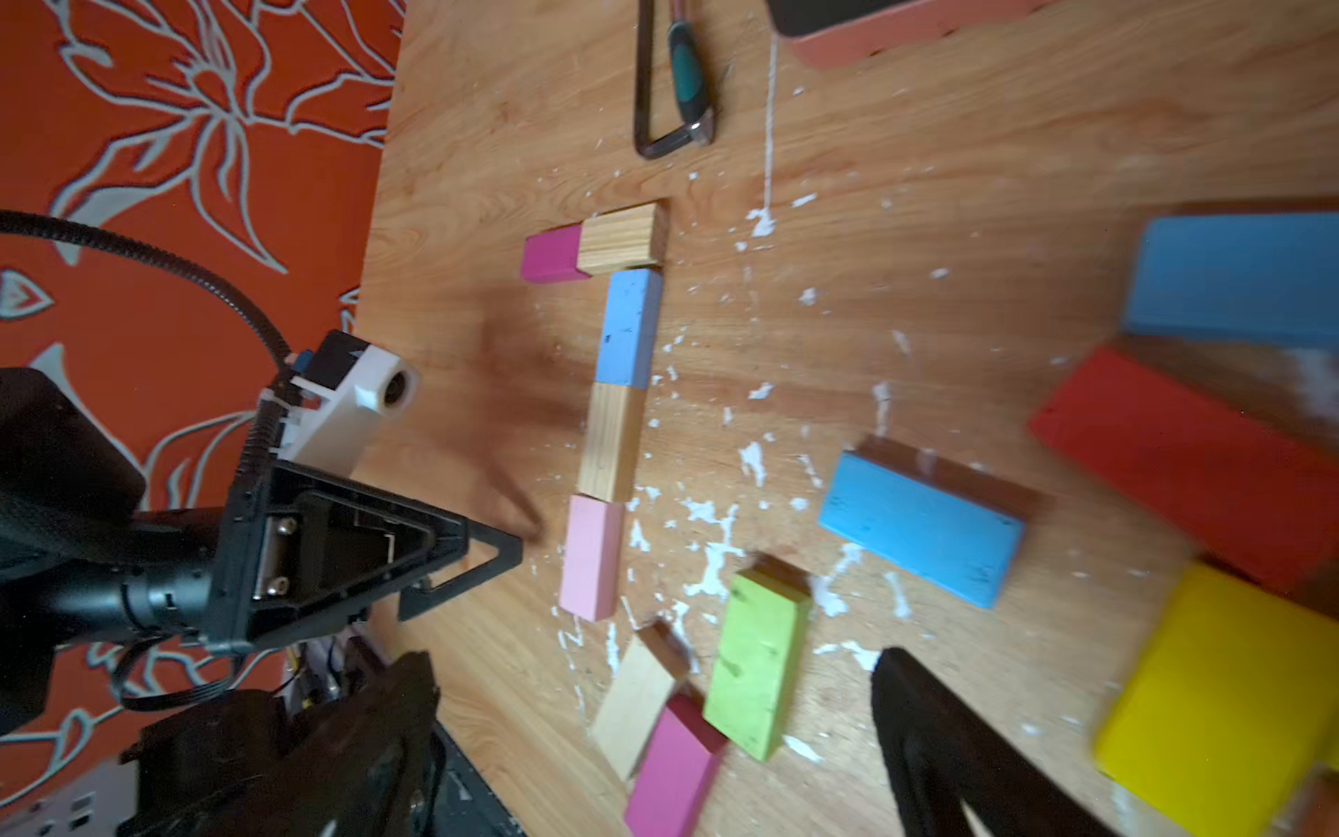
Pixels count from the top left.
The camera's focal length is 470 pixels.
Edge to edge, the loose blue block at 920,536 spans 28 mm.
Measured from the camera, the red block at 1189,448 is 122 mm away.
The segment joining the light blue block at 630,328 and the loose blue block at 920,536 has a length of 166 mm.
